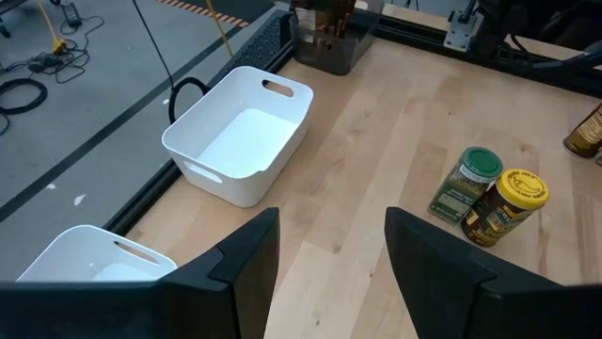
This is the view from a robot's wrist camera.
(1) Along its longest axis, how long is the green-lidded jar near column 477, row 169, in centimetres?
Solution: 10.9 cm
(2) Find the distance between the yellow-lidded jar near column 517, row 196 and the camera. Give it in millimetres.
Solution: 317 mm
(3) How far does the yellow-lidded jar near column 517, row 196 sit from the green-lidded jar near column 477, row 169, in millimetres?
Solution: 47 mm
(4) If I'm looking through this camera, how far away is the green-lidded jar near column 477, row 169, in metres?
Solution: 0.339 m
